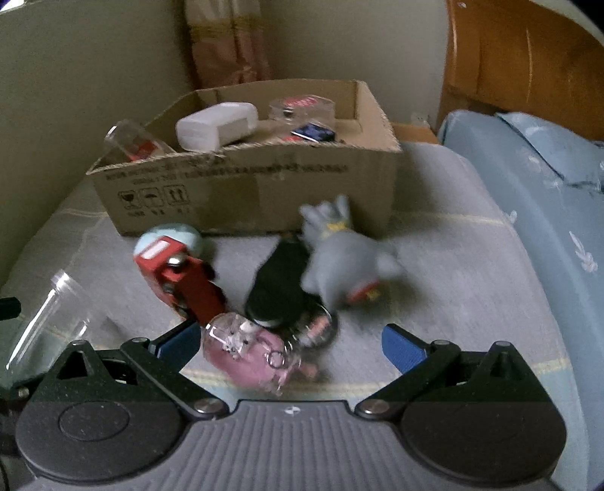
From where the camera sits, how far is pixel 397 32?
77.0 centimetres

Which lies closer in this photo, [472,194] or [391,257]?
[391,257]

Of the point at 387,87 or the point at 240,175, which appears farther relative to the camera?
the point at 387,87

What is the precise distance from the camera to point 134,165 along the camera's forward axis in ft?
0.59

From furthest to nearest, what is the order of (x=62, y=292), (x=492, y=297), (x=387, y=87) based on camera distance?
1. (x=387, y=87)
2. (x=492, y=297)
3. (x=62, y=292)

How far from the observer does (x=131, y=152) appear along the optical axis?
0.19 meters

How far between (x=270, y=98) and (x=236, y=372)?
36.3 cm

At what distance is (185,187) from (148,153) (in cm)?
4.6

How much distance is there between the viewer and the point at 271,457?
0.135ft

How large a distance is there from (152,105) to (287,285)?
2.263 feet

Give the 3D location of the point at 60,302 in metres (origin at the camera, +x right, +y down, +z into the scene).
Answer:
(-0.145, 0.027, 0.129)

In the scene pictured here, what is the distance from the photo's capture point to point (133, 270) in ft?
0.69

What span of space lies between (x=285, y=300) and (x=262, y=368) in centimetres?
4.6

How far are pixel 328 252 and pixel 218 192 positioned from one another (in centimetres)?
9.3

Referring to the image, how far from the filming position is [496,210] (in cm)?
24.4

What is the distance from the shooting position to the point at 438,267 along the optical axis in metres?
0.20

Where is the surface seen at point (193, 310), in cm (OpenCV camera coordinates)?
(-5.6, 2.9, 15.0)

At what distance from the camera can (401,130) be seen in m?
0.37

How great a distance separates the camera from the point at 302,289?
0.17m

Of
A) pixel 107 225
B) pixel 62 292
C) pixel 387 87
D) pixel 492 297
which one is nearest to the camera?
pixel 62 292

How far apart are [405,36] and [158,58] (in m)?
0.89

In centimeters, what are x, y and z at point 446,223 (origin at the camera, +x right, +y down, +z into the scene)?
(14.0, -3.3, 23.0)

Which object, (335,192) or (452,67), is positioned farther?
(452,67)
